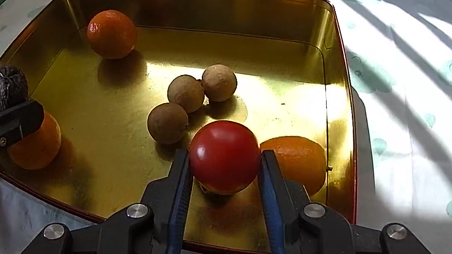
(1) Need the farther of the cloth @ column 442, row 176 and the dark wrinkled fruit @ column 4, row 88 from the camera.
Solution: the cloth
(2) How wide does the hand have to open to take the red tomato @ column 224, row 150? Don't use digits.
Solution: three centimetres
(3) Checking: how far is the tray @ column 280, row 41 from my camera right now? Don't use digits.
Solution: twenty-three centimetres
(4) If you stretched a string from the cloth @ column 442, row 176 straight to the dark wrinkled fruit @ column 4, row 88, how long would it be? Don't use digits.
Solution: twenty-eight centimetres
